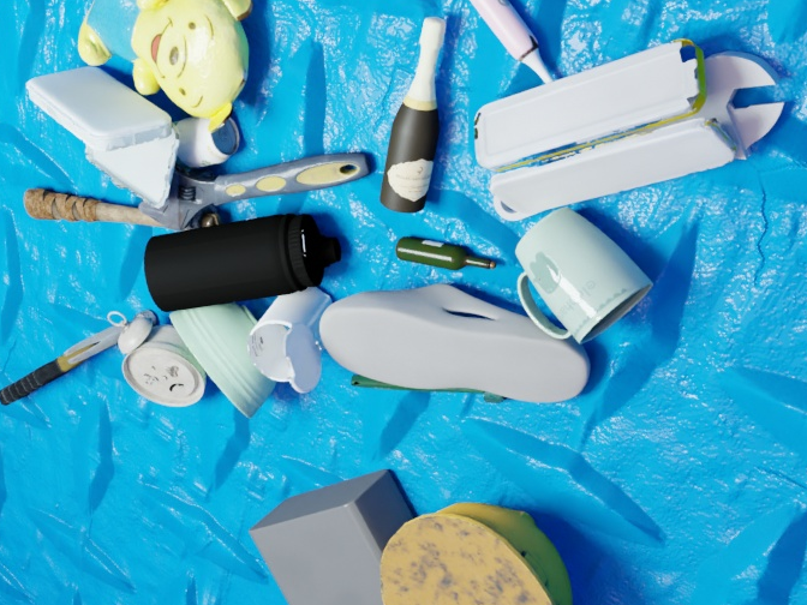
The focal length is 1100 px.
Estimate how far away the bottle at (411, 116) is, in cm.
103.4
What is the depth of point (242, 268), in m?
1.137
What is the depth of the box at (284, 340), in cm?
116.6
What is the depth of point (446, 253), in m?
1.079
